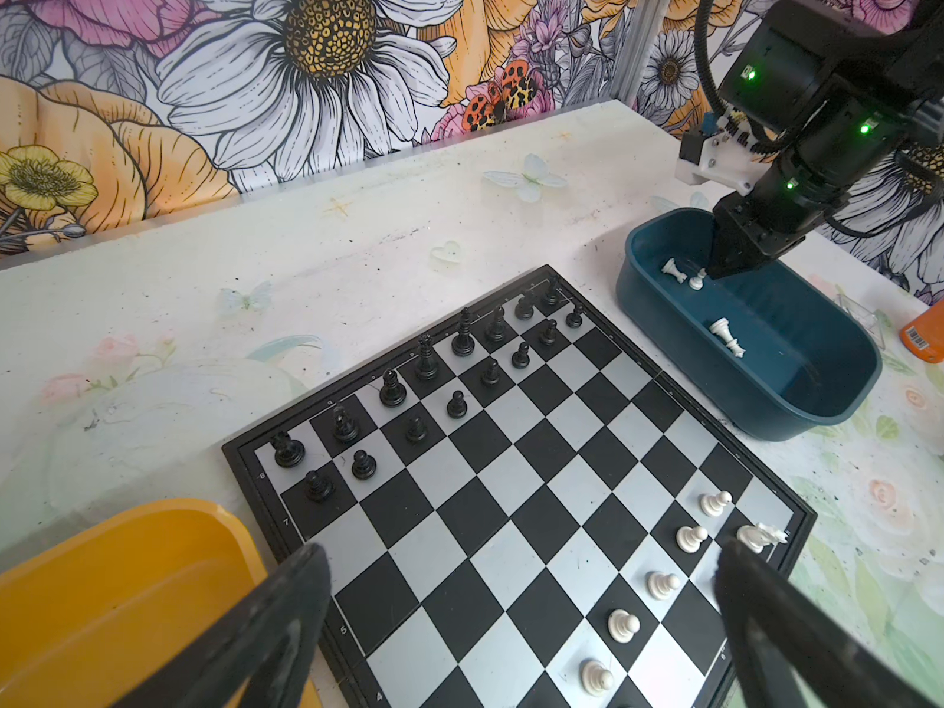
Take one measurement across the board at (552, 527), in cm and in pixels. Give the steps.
Physical size ≈ 32.7 cm
Endpoints: (325, 654), (726, 431)
Apparent size = sqrt((726 - 325)^2 + (654 - 431)^2) = 459 px
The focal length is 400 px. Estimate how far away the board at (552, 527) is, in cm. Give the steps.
Depth = focal length * physical size / apparent size = 400 * 32.7 / 459 = 28.5 cm
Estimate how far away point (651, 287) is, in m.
0.38
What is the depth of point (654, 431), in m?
0.34
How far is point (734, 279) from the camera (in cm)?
47.5
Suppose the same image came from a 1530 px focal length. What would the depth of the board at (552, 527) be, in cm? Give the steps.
Depth = focal length * physical size / apparent size = 1530 * 32.7 / 459 = 109.0 cm
